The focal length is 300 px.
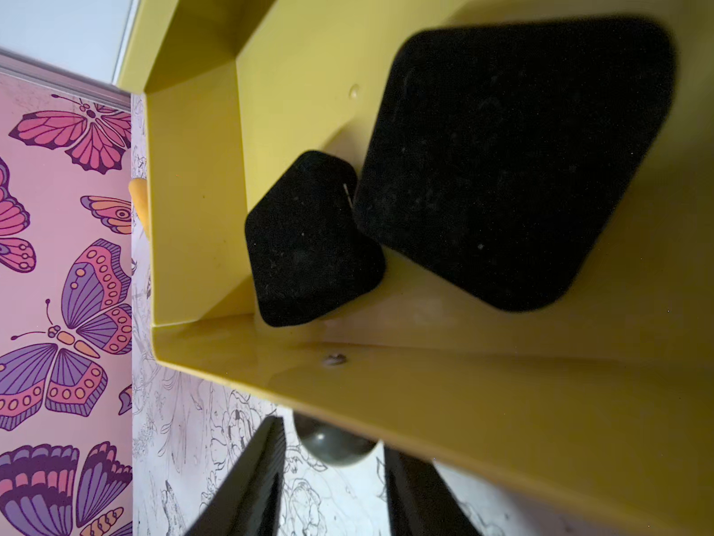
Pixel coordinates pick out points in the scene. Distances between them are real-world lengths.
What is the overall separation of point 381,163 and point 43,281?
23.68 inches

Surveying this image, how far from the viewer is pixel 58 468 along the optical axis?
1.368 ft

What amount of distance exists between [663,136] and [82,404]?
666mm

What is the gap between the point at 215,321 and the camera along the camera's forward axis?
16.2 centimetres

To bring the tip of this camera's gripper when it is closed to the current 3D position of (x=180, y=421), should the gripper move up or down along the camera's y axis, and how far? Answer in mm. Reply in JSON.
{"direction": "down", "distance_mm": 90}

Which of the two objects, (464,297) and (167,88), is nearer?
(464,297)

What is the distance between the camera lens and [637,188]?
0.073m

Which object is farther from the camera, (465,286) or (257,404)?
(257,404)

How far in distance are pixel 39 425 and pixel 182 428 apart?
33.1 centimetres

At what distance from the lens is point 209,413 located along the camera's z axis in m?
0.234

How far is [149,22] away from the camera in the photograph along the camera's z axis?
4.22 inches

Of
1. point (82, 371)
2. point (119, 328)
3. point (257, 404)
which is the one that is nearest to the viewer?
point (257, 404)

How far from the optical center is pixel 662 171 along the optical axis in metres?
0.070

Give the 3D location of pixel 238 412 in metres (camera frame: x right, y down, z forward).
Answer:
(-0.082, 0.092, 0.202)

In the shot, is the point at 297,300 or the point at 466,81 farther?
the point at 297,300

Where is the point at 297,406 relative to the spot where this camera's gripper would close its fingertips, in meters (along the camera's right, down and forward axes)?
(-0.006, -0.022, -0.032)

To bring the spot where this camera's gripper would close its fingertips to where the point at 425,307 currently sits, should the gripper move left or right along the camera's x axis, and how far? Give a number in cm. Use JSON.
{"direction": "right", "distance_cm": 3.0}

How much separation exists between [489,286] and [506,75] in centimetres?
4.2

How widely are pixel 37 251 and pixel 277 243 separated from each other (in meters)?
0.554

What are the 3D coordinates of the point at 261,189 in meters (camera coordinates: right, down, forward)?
(-0.056, -0.043, 0.171)

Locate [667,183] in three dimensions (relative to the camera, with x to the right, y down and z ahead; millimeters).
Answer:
(66, -17, 70)

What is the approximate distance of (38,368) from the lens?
413 mm

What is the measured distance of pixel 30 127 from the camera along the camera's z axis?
43.5 centimetres

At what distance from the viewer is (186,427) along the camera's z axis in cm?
27.0

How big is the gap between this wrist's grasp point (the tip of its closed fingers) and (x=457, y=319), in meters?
0.052

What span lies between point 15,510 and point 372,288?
62.8 centimetres

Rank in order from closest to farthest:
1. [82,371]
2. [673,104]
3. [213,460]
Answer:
[673,104] < [213,460] < [82,371]
